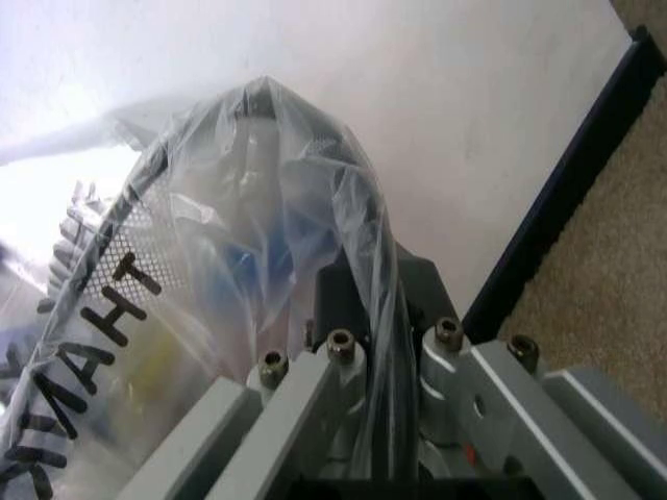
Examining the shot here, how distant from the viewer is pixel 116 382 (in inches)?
7.25

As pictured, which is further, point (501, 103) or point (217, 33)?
point (501, 103)

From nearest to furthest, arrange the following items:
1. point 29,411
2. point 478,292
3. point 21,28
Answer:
1. point 29,411
2. point 21,28
3. point 478,292

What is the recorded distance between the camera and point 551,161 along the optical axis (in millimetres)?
403

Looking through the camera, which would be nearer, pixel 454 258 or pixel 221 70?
pixel 221 70

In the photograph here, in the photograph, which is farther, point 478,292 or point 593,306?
point 478,292

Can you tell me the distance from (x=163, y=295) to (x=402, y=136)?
0.877 feet

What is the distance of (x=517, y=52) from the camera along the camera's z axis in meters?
0.36

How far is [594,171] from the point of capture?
40.2 cm

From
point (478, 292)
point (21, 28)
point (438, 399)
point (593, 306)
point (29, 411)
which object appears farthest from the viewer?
point (478, 292)

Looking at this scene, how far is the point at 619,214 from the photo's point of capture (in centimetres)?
36.7

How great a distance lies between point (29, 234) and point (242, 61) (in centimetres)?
22.4

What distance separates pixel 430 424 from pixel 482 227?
35.3cm

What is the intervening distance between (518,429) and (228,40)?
32.8cm

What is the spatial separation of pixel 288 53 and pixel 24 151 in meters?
0.25

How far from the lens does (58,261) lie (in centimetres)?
30.5

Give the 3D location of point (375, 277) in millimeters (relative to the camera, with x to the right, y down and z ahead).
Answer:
(14, 6, 104)

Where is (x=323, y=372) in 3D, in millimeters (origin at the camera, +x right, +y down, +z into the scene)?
(-2, 21, 79)

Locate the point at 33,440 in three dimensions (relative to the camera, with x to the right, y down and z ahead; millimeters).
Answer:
(-149, 71, 168)

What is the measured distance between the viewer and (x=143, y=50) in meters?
0.30

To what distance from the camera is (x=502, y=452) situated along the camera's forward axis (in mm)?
73

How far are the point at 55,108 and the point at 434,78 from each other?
362 mm

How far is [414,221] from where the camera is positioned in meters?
0.39
